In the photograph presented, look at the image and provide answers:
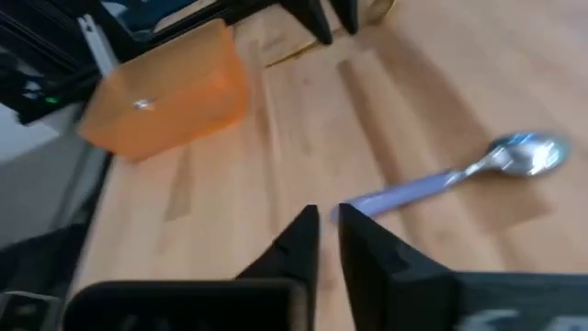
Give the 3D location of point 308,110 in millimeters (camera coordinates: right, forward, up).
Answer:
(9, 316, 59)

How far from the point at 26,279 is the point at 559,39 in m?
0.51

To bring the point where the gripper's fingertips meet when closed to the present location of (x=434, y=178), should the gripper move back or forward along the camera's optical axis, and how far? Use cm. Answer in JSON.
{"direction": "forward", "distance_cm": 10.8}

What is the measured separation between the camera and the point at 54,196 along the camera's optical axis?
201.3cm

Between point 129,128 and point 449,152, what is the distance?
1.065ft

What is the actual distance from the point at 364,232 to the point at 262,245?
0.583 ft

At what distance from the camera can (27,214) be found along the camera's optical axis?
2.01 metres

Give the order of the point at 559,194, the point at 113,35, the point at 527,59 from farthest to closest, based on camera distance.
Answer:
1. the point at 113,35
2. the point at 527,59
3. the point at 559,194

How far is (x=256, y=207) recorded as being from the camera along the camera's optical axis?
0.27 metres

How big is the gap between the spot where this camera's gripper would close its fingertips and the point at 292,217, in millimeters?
143

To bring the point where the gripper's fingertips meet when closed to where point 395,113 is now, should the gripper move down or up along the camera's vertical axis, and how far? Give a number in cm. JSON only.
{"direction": "up", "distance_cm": 6.7}

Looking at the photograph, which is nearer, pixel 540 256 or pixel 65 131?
pixel 540 256

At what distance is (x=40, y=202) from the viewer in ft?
6.66

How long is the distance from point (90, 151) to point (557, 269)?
2.64 meters

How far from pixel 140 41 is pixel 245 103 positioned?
0.30 metres

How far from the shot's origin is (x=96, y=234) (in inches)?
12.96

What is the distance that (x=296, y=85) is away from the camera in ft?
1.14

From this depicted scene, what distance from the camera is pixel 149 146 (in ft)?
1.18

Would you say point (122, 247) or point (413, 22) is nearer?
point (122, 247)

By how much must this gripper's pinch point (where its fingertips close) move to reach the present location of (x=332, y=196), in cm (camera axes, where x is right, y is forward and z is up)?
(1.6, 13.8, -0.6)

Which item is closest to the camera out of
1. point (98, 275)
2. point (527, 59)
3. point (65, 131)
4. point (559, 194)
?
point (559, 194)

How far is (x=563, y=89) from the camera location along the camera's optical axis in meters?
0.23

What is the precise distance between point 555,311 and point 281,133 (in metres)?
0.28

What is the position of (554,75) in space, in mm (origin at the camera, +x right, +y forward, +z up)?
(202, 235, 72)

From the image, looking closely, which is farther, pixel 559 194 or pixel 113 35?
pixel 113 35

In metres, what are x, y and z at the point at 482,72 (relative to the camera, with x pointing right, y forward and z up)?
(0.162, 0.263, 0.083)

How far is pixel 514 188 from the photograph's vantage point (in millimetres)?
199
